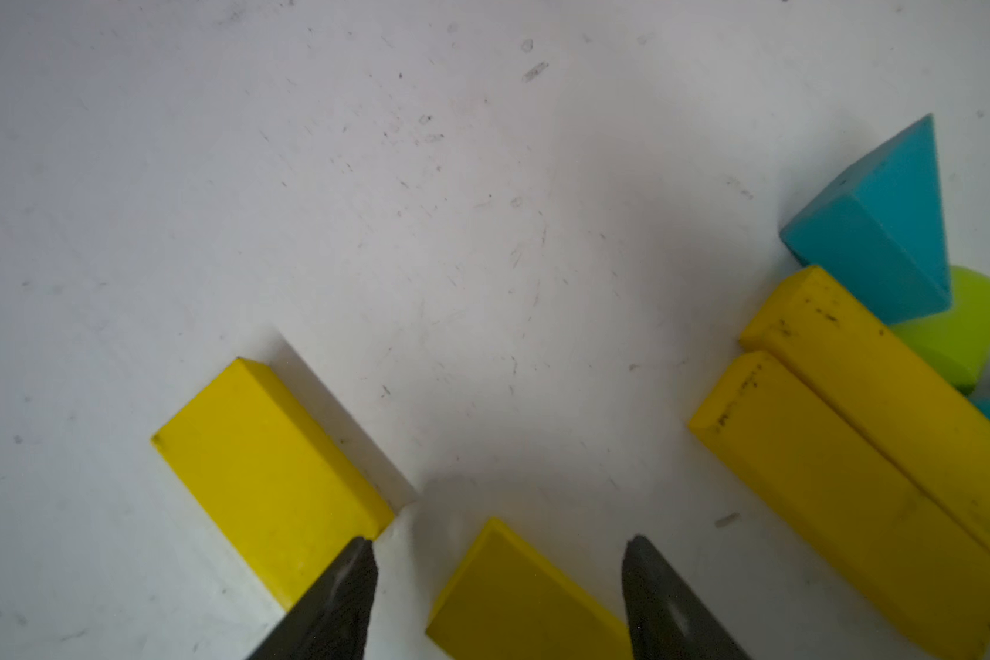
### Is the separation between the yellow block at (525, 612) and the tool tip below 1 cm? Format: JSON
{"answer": false}

